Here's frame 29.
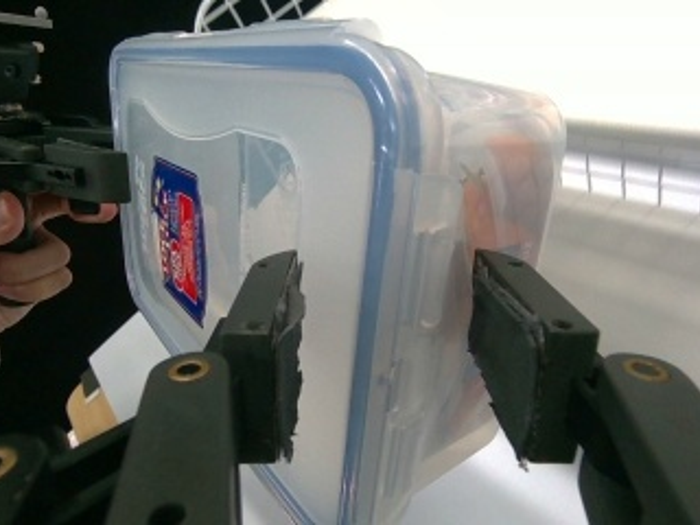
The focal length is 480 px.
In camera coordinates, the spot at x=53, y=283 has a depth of 0.290 m.
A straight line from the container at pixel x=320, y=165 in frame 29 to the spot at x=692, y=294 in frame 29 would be 0.291 m long.
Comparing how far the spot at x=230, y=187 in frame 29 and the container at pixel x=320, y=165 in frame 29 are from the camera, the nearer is the container at pixel x=320, y=165 in frame 29.
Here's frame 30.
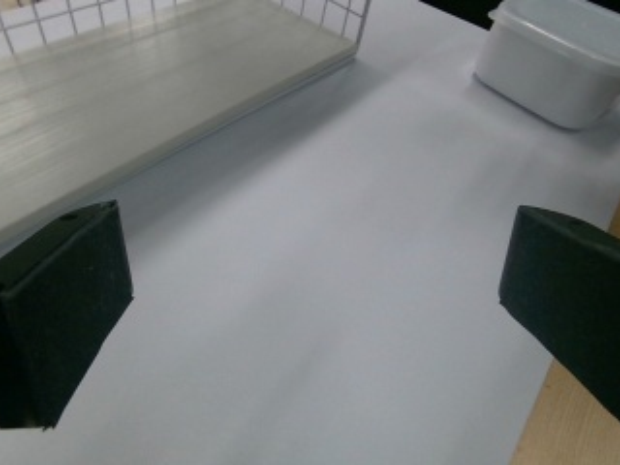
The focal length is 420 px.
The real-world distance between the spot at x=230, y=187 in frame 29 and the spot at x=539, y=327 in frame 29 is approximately 0.116 m.
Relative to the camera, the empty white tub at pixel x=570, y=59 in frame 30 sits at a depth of 0.333 m.
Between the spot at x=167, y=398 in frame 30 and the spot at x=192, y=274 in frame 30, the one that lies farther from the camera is the spot at x=192, y=274 in frame 30.
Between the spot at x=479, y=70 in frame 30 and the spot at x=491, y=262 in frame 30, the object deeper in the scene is the spot at x=479, y=70 in frame 30.
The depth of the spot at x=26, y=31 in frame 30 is 0.320 m.
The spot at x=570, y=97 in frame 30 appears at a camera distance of 0.351 m.
